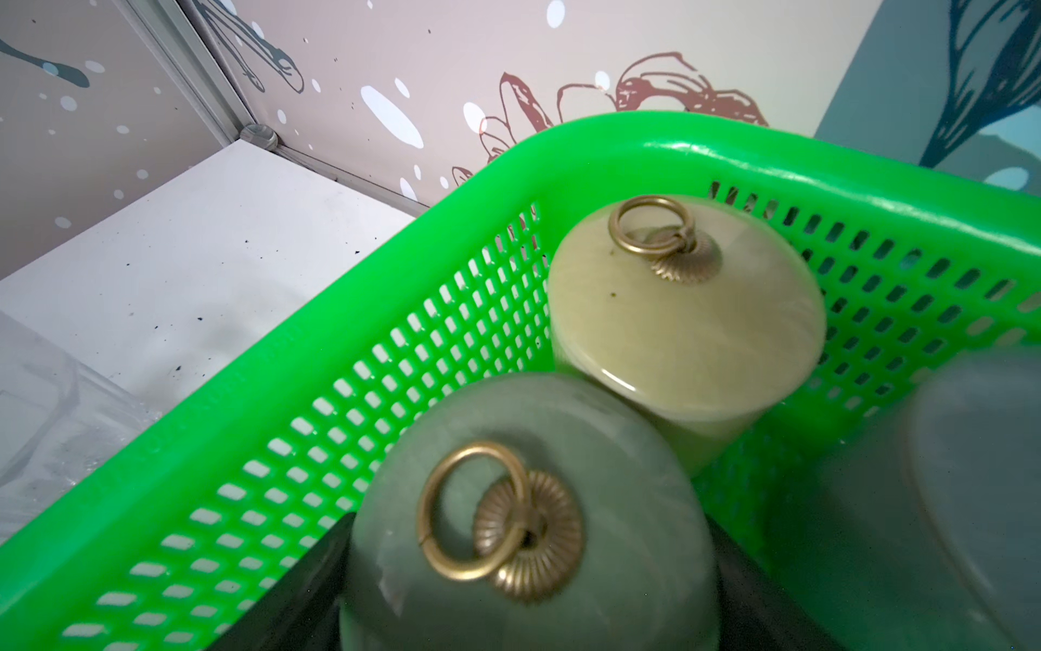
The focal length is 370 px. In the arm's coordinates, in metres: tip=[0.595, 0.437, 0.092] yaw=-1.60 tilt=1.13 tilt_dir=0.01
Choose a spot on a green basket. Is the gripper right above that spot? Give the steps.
Green basket: at (142, 563)
Spot straight below the gripper: (524, 530)
Gap right in the image ~ -0.093 m
Gap up in the image ~ -0.008 m
Image right, in the arm's axes = (cos(yaw), sin(yaw)) = (cos(-1.60), sin(-1.60)) = (-0.029, -1.000)
Image up, in the arm's axes = (-sin(yaw), cos(yaw)) = (1.000, -0.029)
Move = gap right * image right + gap up * image up = -0.093 * (-0.029, -1.000) + (-0.008) * (1.000, -0.029) = (-0.005, 0.093) m
Goal = tip + move = (0.595, 0.437) + (-0.005, 0.093) = (0.590, 0.530) m
Distance to move = sqrt((-0.005)**2 + 0.093**2) = 0.093 m
Lined up (within 0.02 m)? 0.093 >= 0.02, so no
